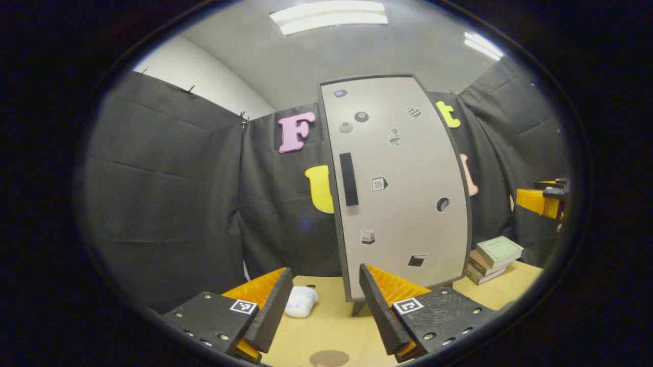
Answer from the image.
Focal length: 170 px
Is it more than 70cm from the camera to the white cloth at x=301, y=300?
no
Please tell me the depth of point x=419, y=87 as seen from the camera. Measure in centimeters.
41.7cm
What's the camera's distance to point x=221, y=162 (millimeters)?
1043mm
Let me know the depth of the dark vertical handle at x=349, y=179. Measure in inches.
15.3in
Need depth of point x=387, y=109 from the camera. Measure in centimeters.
43.5cm
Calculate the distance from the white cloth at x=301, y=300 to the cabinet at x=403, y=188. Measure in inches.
22.7in
